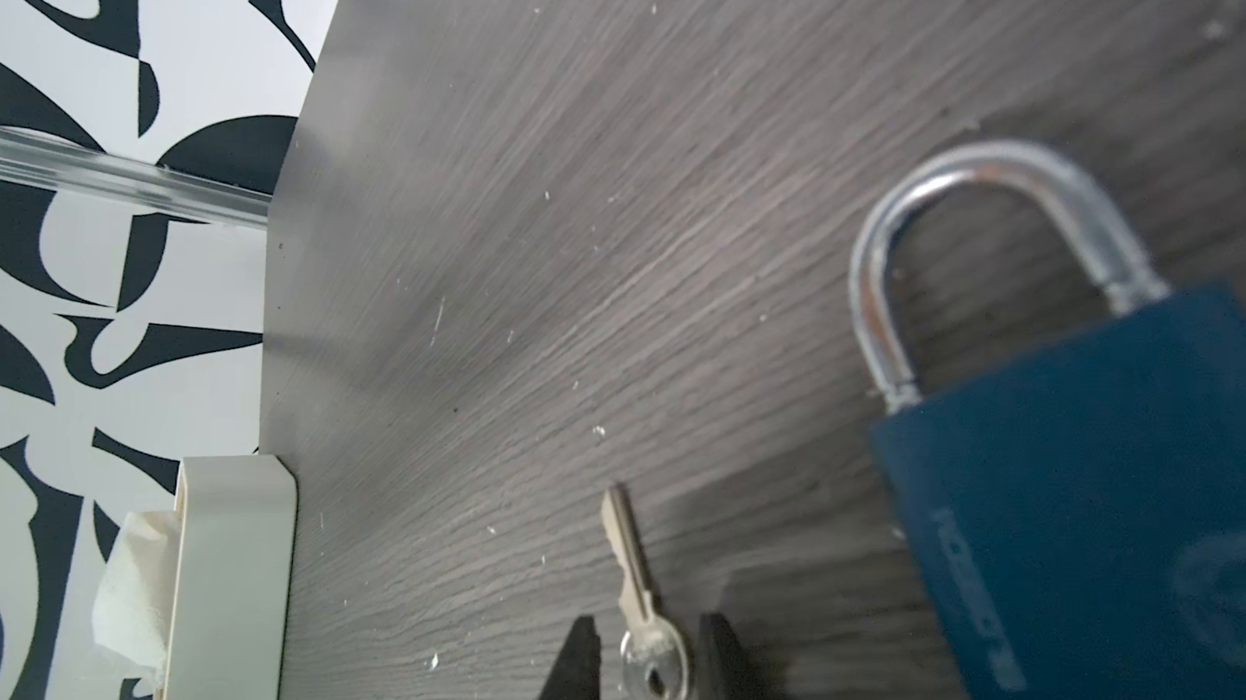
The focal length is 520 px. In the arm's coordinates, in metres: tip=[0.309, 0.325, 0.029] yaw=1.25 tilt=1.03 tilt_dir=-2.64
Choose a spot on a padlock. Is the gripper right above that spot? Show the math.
Padlock: at (1181, 588)
Going straight down, the gripper lands at: (694, 625)
Offset right in the image ≈ 0.071 m
Offset up in the image ≈ 0.022 m
Image right, in the arm's axes = (cos(yaw), sin(yaw)) = (cos(1.25), sin(1.25)) = (0.315, 0.949)
Image up, in the arm's axes = (-sin(yaw), cos(yaw)) = (-0.949, 0.315)
Move = offset right * image right + offset up * image up = 0.071 * (0.315, 0.949) + 0.022 * (-0.949, 0.315) = (0.001, 0.074) m
Target = tip + move = (0.309, 0.325) + (0.001, 0.074) = (0.310, 0.399) m
Distance to move = sqrt(0.001^2 + 0.074^2) = 0.074 m
Lined up (within 0.02 m)? 0.074 >= 0.02, so no
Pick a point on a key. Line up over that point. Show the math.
Key: at (656, 656)
Going straight down, the gripper lands at: (694, 625)
Offset right in the image ≈ -0.010 m
Offset up in the image ≈ -0.009 m
Image right, in the arm's axes = (cos(yaw), sin(yaw)) = (cos(1.25), sin(1.25)) = (0.315, 0.949)
Image up, in the arm's axes = (-sin(yaw), cos(yaw)) = (-0.949, 0.315)
Move = offset right * image right + offset up * image up = -0.010 * (0.315, 0.949) + (-0.009) * (-0.949, 0.315) = (0.005, -0.012) m
Target = tip + move = (0.309, 0.325) + (0.005, -0.012) = (0.314, 0.313) m
Distance to move = sqrt(0.005^2 + (-0.012)^2) = 0.013 m
Already lined up (within 0.02 m)? 0.013 < 0.02, so yes
